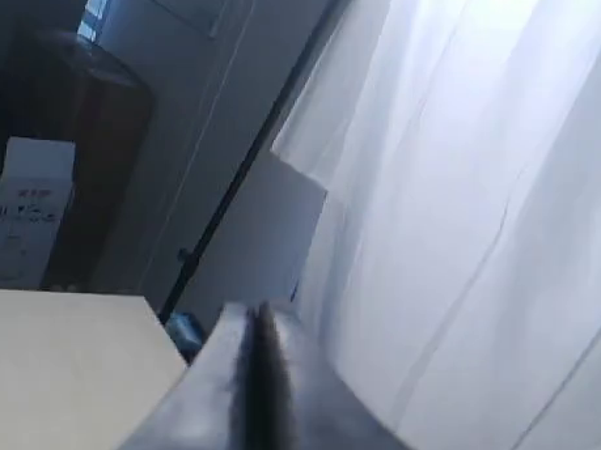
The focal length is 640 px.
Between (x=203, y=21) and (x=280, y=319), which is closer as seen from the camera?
(x=280, y=319)

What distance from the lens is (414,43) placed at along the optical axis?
3.381ft

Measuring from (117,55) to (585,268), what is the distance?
1942 mm

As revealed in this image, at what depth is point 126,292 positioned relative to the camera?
2105mm

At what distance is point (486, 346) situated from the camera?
0.876 m

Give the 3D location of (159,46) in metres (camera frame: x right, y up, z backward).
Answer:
(-0.474, 0.600, -2.104)

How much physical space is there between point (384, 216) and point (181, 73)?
1168 mm

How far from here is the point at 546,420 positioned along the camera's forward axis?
811 millimetres

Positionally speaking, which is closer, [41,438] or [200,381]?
[200,381]

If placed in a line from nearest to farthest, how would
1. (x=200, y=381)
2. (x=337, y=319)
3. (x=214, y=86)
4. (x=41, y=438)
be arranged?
1. (x=200, y=381)
2. (x=41, y=438)
3. (x=337, y=319)
4. (x=214, y=86)

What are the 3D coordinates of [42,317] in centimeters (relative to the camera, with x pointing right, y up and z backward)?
(-42.1, -15.1, -104.6)

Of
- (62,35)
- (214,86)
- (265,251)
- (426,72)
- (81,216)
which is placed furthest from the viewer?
(62,35)

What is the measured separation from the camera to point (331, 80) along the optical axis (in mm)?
1214

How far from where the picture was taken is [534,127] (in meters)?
0.857

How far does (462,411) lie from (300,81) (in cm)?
65.8

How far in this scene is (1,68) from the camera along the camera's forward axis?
7.545ft

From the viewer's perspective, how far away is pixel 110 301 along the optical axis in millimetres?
1184

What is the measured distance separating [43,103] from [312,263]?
4.061 ft

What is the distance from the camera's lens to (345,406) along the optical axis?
0.083 metres

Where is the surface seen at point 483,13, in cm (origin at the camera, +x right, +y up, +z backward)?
(26.3, 30.5, -93.3)

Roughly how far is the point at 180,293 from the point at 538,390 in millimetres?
742

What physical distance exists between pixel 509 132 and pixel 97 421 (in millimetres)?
684

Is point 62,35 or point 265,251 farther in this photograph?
point 62,35
